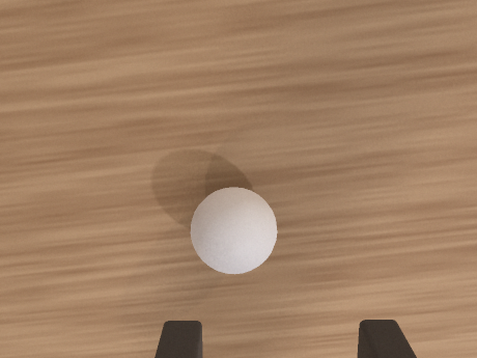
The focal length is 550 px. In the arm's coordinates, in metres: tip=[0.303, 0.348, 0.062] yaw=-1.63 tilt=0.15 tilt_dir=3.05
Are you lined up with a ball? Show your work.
Ball: at (233, 230)
Spot straight below the gripper: (262, 170)
Error right in the image ~ -0.013 m
Error up in the image ~ -0.013 m
Image right, in the arm's axes = (cos(yaw), sin(yaw)) = (cos(-1.63), sin(-1.63)) = (-0.059, -0.998)
Image up, in the arm's axes = (-sin(yaw), cos(yaw)) = (0.998, -0.059)
Move = error right * image right + error up * image up = -0.013 * (-0.059, -0.998) + (-0.013) * (0.998, -0.059) = (-0.012, 0.014) m
New position = tip + move = (0.303, 0.348) + (-0.012, 0.014) = (0.291, 0.362) m
Distance to move = sqrt((-0.012)**2 + 0.014**2) = 0.018 m
Lined up (within 0.02 m)? 0.018 < 0.02, so yes
